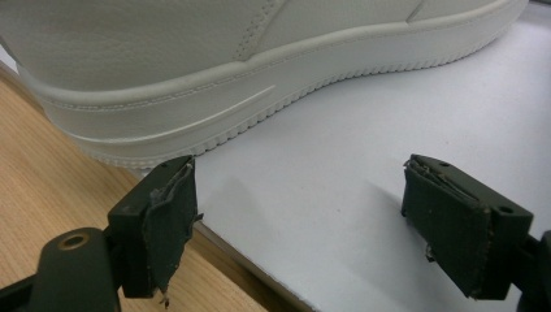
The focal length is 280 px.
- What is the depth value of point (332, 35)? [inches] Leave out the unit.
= 4.7
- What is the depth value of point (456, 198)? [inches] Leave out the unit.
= 2.7
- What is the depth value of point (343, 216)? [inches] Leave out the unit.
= 4.1
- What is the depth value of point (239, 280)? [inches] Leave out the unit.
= 4.3
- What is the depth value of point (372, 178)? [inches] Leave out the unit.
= 4.5
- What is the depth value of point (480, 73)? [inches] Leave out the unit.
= 6.2
